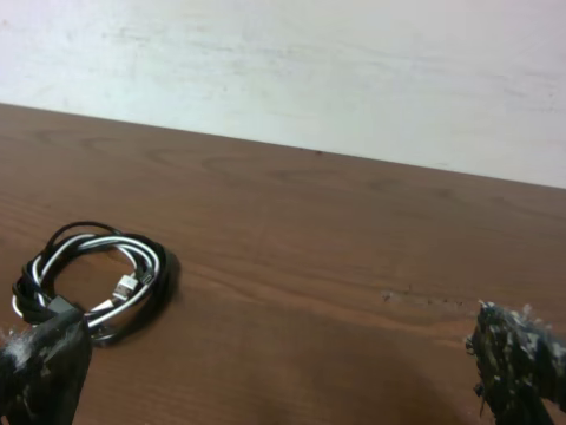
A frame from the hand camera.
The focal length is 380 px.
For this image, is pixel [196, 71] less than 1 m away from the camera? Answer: yes
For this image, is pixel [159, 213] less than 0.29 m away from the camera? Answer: no
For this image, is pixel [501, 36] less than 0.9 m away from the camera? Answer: yes
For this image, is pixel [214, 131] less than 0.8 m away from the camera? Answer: yes
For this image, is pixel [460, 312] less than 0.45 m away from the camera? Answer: yes
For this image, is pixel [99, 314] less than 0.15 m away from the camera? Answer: no
